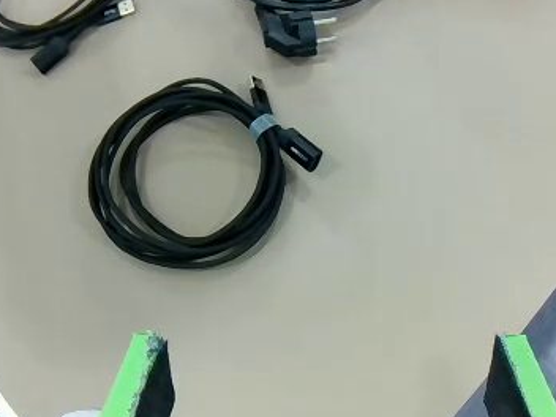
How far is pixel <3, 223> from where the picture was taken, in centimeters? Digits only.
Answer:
39.8
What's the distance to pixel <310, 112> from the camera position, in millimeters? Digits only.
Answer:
416
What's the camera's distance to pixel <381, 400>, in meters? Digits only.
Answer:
0.347
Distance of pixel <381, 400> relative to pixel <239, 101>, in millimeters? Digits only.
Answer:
225
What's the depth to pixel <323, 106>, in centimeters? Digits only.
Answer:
41.8
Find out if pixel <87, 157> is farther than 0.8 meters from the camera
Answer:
no
